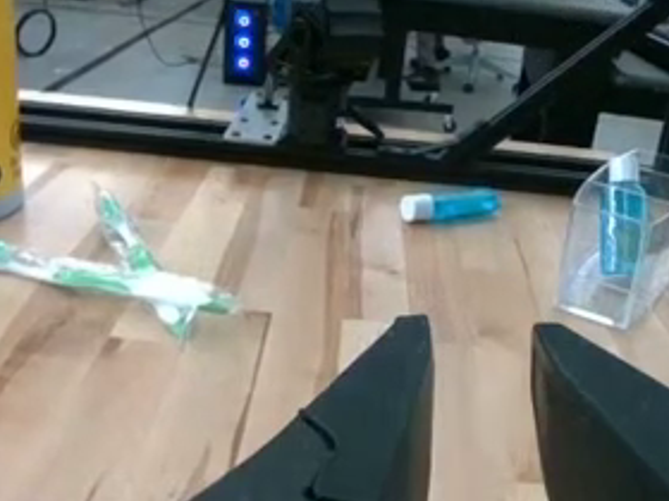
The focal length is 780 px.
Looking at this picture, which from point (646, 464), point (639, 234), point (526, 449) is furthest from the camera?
point (639, 234)

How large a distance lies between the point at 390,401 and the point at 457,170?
2.029ft

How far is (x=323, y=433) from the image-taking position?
0.074m

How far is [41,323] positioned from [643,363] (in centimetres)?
31.6

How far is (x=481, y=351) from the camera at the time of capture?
0.383 m

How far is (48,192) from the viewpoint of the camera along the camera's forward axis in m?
0.547

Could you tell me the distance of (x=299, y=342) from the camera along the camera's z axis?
1.270ft

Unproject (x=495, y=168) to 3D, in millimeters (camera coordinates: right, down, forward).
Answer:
(145, -73, 677)

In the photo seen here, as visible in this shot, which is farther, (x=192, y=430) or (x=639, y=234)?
(x=639, y=234)

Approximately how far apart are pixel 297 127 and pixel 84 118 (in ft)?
0.593

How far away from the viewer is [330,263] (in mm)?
453

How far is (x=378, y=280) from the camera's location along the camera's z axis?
0.438 m

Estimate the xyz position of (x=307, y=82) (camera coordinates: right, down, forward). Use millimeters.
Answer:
(-22, -147, 677)

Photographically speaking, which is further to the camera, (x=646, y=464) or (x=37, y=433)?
(x=37, y=433)

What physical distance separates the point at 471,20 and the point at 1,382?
0.762 m

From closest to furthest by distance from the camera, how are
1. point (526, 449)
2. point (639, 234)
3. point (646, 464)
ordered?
point (646, 464) < point (526, 449) < point (639, 234)

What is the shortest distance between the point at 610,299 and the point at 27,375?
32.6 cm

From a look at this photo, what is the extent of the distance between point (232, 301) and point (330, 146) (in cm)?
29.9

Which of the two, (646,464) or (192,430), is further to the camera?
(192,430)

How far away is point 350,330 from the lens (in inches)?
15.79

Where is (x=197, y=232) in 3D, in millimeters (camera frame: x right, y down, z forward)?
(-83, -12, 491)

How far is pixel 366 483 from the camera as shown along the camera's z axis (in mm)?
64

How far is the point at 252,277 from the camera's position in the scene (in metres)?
0.438
